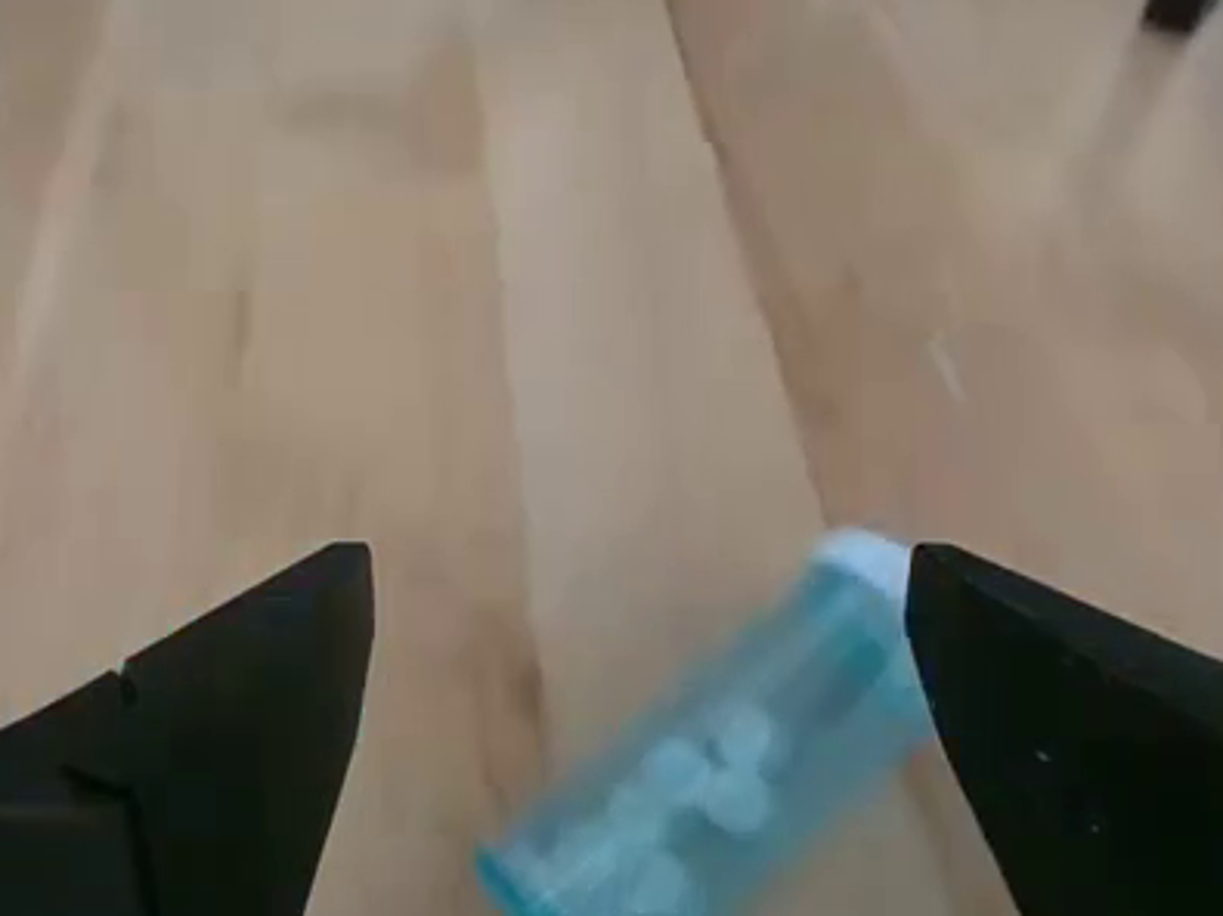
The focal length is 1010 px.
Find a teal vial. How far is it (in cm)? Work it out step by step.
Location: (726, 769)
Edges: (669, 703), (800, 847)
Apparent span = sqrt((800 - 669)^2 + (847 - 703)^2) = 195 px
Real span ≈ 2.4 cm
Depth = focal length * real span / apparent span = 1010 * 2.4 / 195 = 12.4 cm
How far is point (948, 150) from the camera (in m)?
0.203
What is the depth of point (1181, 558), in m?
0.145
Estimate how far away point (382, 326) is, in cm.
18.2
